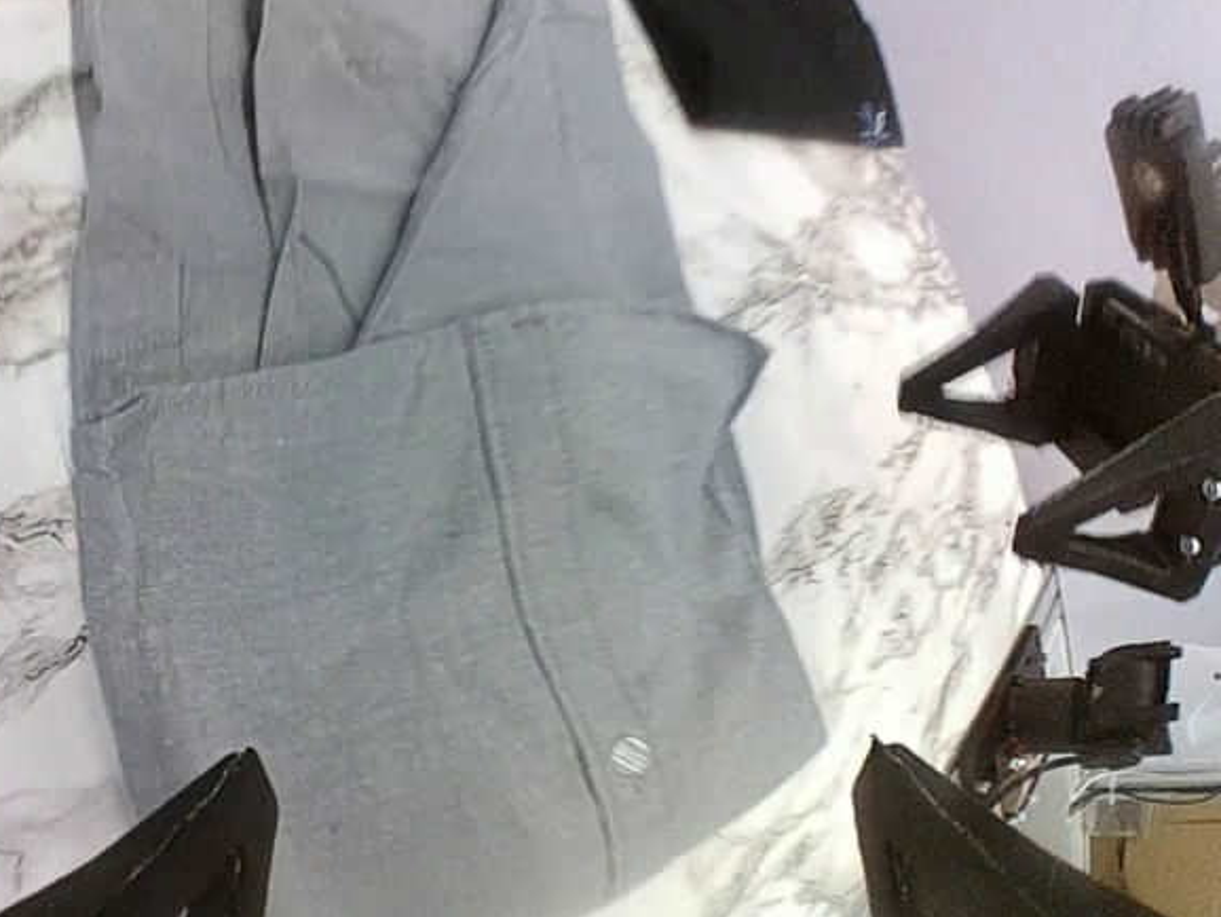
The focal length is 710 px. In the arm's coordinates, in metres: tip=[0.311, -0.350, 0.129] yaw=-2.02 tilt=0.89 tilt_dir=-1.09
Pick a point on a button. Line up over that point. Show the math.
Button: pixel (632, 755)
Spot straight below the gripper: (311, 698)
Offset right in the picture ≈ 0.122 m
Offset up in the picture ≈ -0.030 m
Picture right, in the arm's axes = (cos(yaw), sin(yaw)) = (cos(-2.02), sin(-2.02)) = (-0.434, -0.901)
Picture up, in the arm's axes = (-sin(yaw), cos(yaw)) = (0.901, -0.434)
Move = offset right × picture right + offset up × picture up = 0.122 × (-0.434, -0.901) + (-0.030) × (0.901, -0.434) = (-0.080, -0.097) m
New position = tip + move = (0.311, -0.350) + (-0.080, -0.097) = (0.231, -0.447) m
Distance to move = √((-0.080)² + (-0.097)²) = 0.126 m
Lined up already (within 0.02 m)? 0.126 ≥ 0.02, so no
